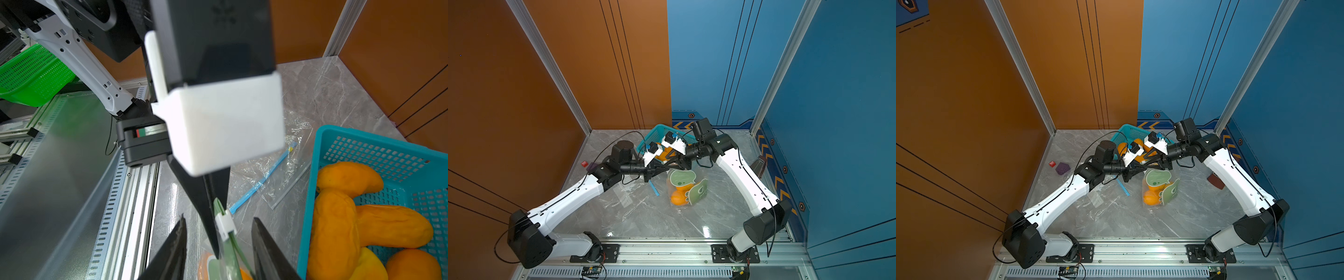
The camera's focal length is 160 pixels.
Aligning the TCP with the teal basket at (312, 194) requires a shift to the right.
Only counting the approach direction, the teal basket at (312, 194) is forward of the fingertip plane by 6.2 in.
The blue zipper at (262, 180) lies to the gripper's right.
